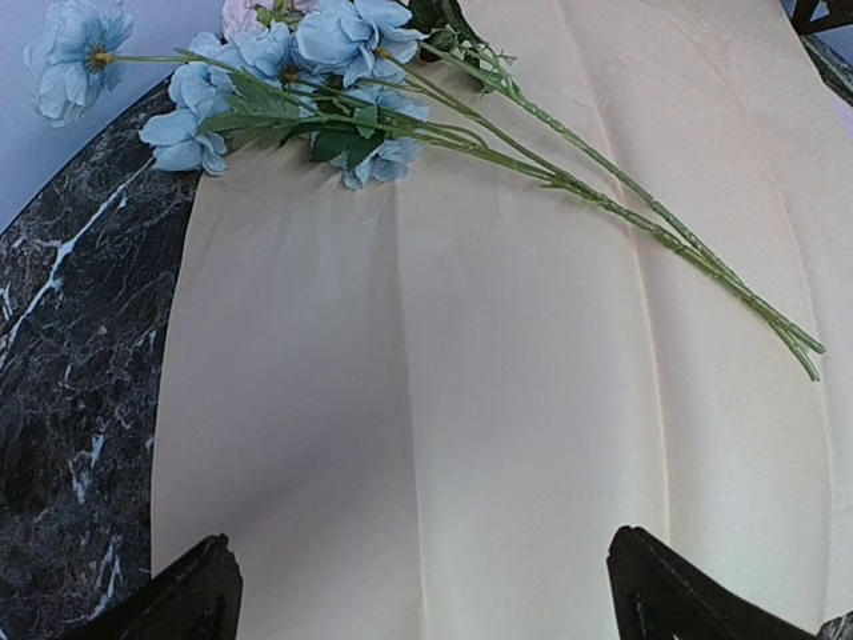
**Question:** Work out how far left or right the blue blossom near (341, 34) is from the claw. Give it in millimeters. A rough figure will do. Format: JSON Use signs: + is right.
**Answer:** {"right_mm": -44}

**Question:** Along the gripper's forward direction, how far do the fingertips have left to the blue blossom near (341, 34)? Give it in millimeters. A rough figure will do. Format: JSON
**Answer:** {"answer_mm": 197}

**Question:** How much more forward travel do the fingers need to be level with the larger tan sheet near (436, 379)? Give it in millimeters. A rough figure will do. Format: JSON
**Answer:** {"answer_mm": 125}

